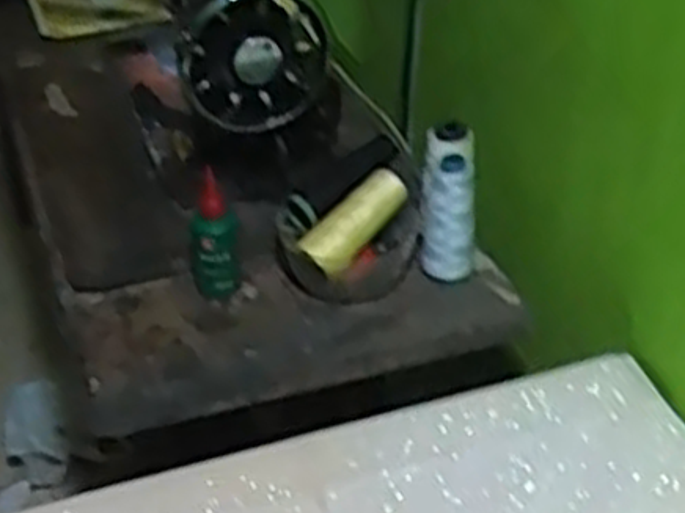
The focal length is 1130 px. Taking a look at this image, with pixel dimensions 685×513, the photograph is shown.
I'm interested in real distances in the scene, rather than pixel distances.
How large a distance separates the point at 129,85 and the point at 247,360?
0.508 m

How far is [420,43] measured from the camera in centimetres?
113.1

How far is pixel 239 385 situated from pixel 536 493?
0.247m

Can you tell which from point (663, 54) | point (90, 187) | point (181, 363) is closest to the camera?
point (663, 54)

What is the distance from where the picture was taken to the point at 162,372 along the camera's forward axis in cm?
92.3

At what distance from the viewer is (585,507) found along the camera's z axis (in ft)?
2.588

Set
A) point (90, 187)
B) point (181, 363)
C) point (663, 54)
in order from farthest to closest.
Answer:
point (90, 187) → point (181, 363) → point (663, 54)

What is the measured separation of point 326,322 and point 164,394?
175 mm

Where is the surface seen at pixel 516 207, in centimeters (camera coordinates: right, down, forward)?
(15.8, -4.4, 106.3)

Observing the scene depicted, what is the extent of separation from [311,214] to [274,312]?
0.303ft

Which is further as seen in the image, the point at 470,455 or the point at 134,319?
the point at 134,319

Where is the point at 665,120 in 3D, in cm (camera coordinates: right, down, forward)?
(22.4, -9.5, 82.2)

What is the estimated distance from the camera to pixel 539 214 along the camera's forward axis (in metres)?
1.031

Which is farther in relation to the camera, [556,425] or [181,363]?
[181,363]

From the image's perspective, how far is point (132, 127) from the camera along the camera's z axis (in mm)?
1275

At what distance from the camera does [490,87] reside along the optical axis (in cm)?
106.5

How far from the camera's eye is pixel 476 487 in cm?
79.9

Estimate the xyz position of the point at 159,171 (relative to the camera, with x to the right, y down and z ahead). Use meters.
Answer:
(-0.183, -0.085, 1.124)

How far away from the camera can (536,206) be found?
103.2 centimetres

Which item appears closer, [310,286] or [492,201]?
[310,286]

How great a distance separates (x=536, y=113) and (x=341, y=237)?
20.5 centimetres

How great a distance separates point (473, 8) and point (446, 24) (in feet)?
0.140

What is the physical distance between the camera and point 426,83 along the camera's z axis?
1153mm
